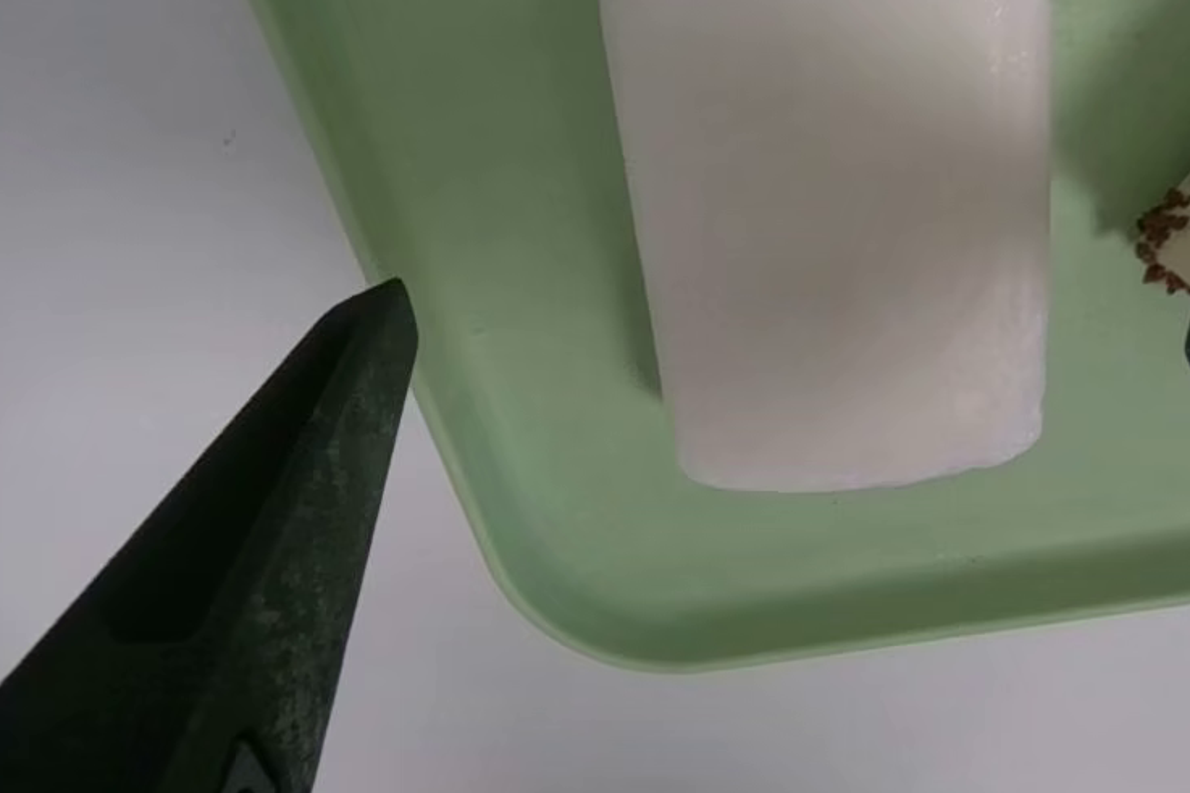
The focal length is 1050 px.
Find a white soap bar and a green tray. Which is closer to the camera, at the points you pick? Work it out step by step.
White soap bar: at (830, 194), depth: about 14.3 cm
Green tray: at (470, 249), depth: about 17.9 cm
Depths: 14.3 < 17.9
Closer: white soap bar
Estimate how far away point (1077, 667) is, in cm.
21.3
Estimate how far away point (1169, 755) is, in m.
0.221
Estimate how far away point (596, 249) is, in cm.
17.8
